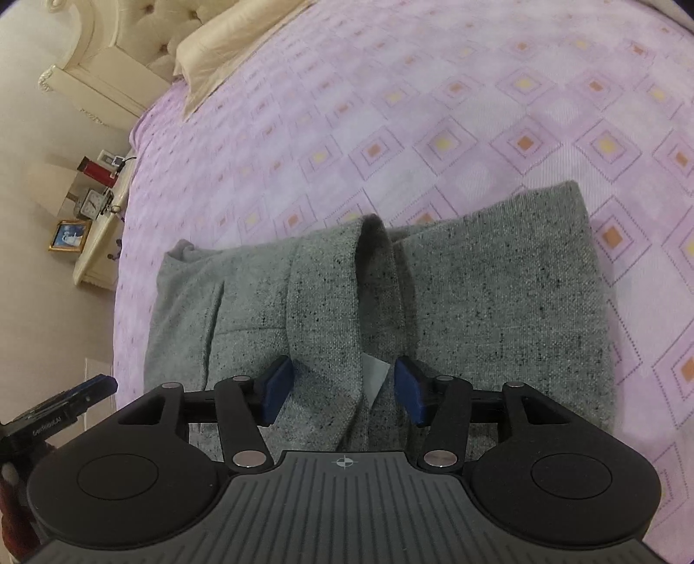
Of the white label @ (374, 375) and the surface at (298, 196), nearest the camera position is the white label @ (374, 375).
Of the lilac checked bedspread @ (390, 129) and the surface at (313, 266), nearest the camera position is the surface at (313, 266).
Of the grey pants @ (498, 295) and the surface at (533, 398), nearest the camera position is the surface at (533, 398).
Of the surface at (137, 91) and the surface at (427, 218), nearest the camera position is the surface at (427, 218).
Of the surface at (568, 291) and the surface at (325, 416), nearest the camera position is the surface at (568, 291).
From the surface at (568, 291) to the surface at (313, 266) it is 11.4 centimetres.
